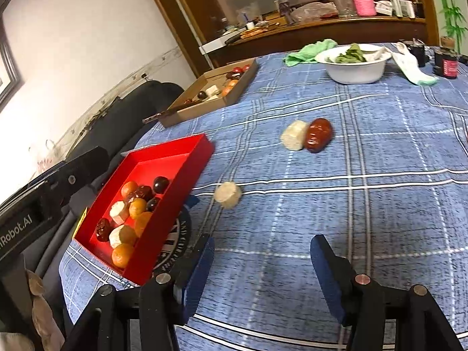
Question: Horizontally in the photo, is the path from the loose pale chunk to the green cloth @ (310, 51) to the right or to the left?
Answer: Right

Question: In this photo, which way must the green cloth @ (310, 51) travel vertically to reach the loose pale chunk: up or down?
Answer: Down

Question: The loose pale chunk remains still. In the picture, must the red date travel down or up to get to it?
Answer: Down

Question: When the loose pale chunk is moved to the red date, does it go right or left in the photo?
Answer: Right

